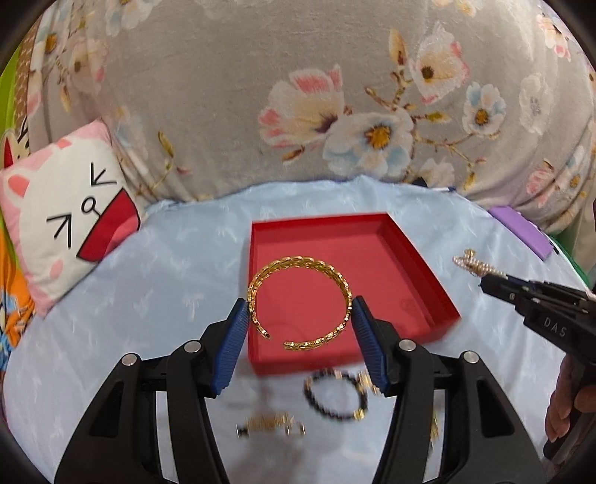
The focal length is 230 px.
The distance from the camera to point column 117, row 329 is 24.1 cm.
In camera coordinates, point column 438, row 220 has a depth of 42.9 cm.
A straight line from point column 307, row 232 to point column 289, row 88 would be 28.1 cm long.
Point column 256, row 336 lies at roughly 24.9 cm from the camera.
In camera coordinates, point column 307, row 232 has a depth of 39.6 cm.
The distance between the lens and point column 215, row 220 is 43.7 cm.
